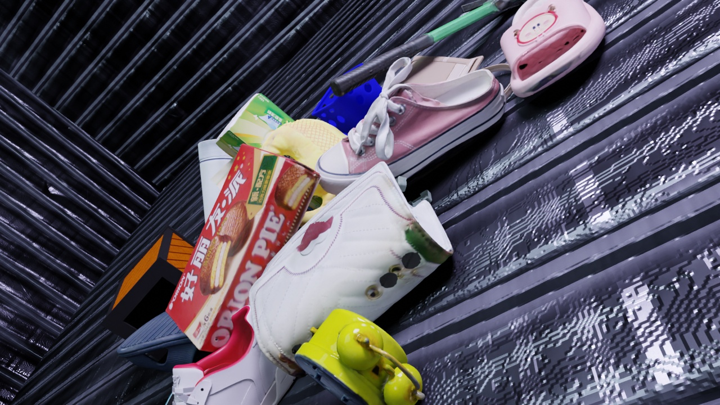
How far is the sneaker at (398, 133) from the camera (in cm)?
58.6
